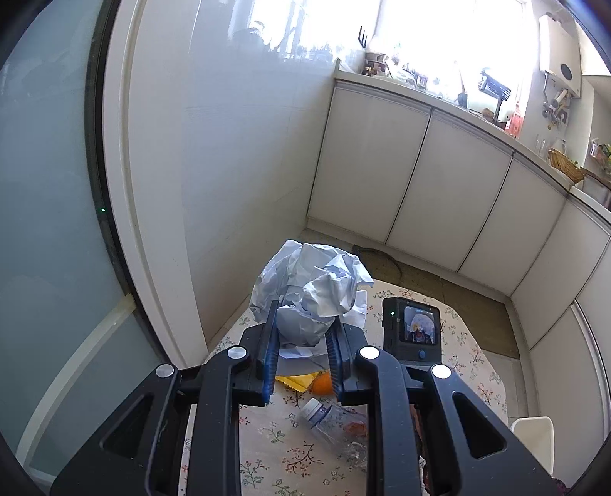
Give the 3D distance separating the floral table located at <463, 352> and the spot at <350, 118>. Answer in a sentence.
The vector from the floral table located at <463, 352> to the spot at <350, 118> has a length of 34.4 in.
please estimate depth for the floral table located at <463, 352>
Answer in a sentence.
From the lens, the floral table located at <463, 352> is about 16.0 in away.
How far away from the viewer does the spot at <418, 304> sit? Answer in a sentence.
The camera is separated from the spot at <418, 304> by 10.4 in.
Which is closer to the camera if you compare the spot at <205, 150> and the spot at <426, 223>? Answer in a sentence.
Of the two, the spot at <205, 150> and the spot at <426, 223>, the one nearest the camera is the spot at <205, 150>.
